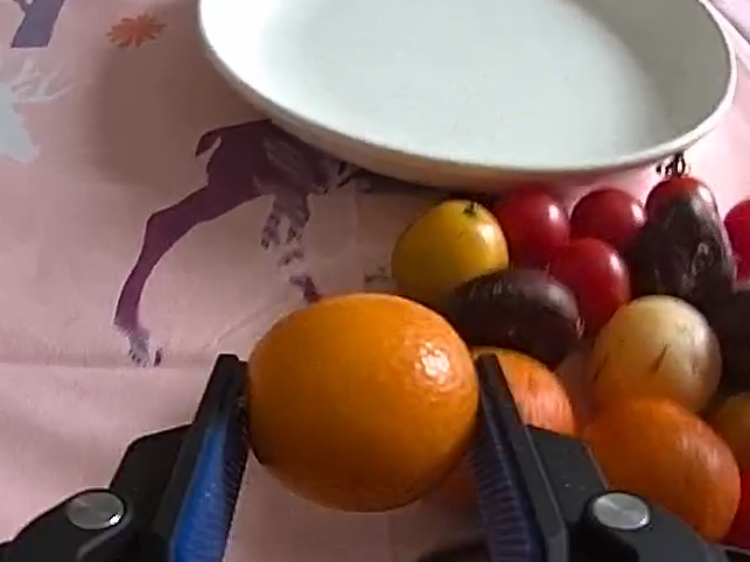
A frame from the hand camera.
1. depth from camera for the orange at pixel (x=362, y=387)
Answer in centimeters. Answer in a sentence.
The camera's distance to the orange at pixel (x=362, y=387) comes out to 10.0 centimetres.
2. width of the orange at pixel (x=362, y=387) (centimeters)? Answer in a sentence.
For the orange at pixel (x=362, y=387), the width is 3.5 centimetres.
3. Looking at this photo, what's the depth of the white oval plate (centimeters)? Answer in a sentence.
The white oval plate sits 35.4 centimetres from the camera.
